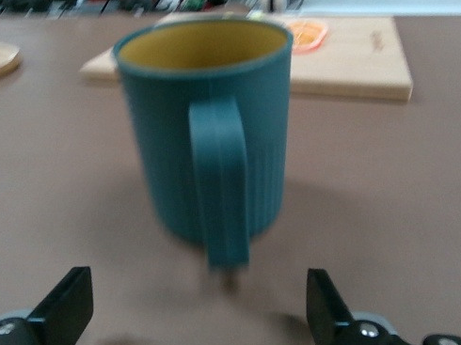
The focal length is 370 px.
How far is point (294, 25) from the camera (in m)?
0.44
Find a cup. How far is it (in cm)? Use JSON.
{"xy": [206, 130], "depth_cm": 12.7}
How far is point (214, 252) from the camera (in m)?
0.15
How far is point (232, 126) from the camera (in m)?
0.13
